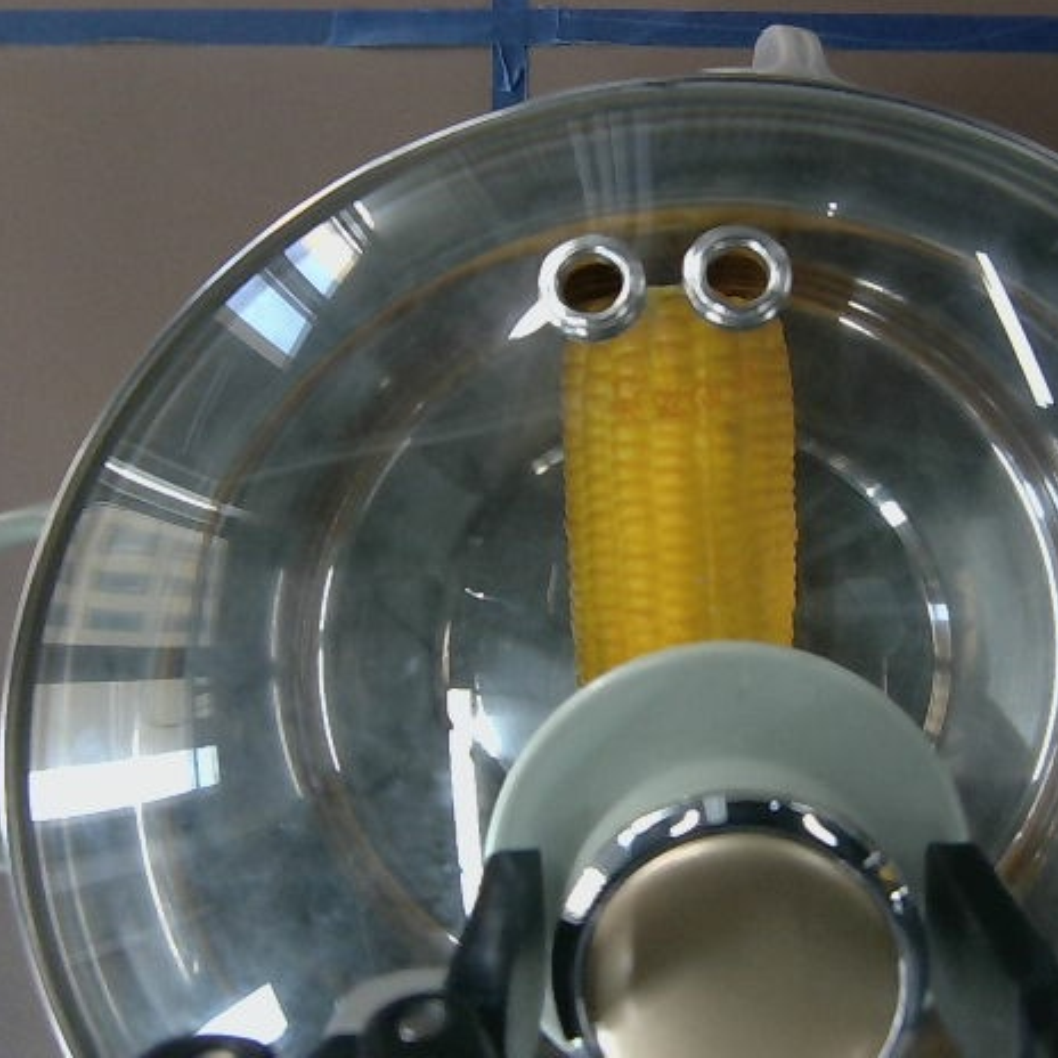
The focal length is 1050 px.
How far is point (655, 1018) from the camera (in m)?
0.13
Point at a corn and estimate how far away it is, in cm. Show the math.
Location: (676, 407)
Opposite edges: (565, 486), (791, 479)
Span in pixels = √((791 - 565)² + (486 - 479)²) = 226 px
Actual span ≈ 4.8 cm
Distance = focal length · actual span / span in pixels = 1050 · 4.8 / 226 = 22.3 cm
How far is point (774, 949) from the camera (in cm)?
13.1
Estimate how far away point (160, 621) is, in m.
0.20
